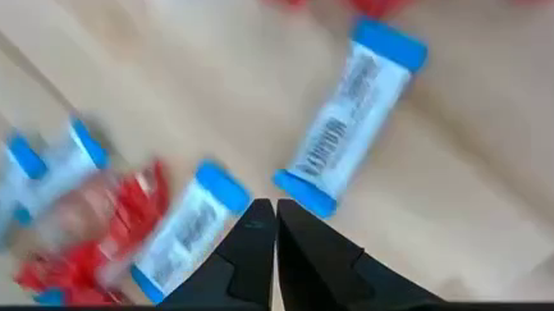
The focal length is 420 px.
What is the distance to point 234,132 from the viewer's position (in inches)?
9.06

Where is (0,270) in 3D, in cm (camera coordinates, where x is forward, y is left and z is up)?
(29.6, 20.8, -8.7)

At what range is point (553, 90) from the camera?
0.188 meters

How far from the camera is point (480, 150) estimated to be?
0.652ft

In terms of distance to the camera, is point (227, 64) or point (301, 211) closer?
point (301, 211)

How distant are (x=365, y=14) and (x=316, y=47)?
28 mm

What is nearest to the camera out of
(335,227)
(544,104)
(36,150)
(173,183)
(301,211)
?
(301,211)

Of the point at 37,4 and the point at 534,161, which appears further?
the point at 37,4

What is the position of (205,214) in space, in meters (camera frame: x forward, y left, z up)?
(0.232, 0.041, -0.033)

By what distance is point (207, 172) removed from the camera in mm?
232

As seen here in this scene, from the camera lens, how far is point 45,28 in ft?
0.843

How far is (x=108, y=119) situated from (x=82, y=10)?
6.9 centimetres

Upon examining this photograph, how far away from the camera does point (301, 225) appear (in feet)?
0.294

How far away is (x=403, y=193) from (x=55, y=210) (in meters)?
0.218

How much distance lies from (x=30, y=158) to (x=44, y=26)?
8.6 cm

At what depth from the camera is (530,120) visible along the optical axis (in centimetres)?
19.2

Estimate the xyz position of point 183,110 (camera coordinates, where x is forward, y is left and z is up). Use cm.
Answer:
(23.7, 5.4, 2.6)

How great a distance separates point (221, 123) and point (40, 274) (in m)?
0.161

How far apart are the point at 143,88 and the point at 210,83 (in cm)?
4.4

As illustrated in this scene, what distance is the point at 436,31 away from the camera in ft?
0.645

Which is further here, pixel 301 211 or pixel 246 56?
pixel 246 56

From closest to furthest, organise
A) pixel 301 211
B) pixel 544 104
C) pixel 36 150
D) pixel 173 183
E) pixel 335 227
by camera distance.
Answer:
pixel 301 211 < pixel 544 104 < pixel 335 227 < pixel 173 183 < pixel 36 150

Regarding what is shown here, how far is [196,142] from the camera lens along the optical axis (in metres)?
0.237
